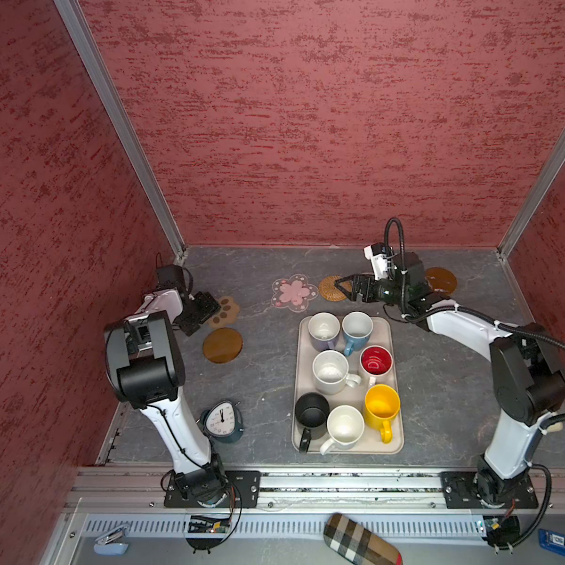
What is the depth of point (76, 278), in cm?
76.7
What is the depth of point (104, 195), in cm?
86.2
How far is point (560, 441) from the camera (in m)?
0.829
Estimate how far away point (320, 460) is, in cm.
80.1
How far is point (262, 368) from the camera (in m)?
0.946
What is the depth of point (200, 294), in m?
0.930
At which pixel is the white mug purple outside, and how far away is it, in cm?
(324, 327), 98.9 cm
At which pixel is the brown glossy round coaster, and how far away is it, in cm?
(440, 279), 113.6 cm
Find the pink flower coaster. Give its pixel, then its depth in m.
(294, 293), 1.113 m
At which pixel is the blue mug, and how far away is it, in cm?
(358, 326), 95.7 cm
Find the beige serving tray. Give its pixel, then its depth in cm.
(345, 397), 88.8 cm
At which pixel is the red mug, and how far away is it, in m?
(376, 360), 0.934 m
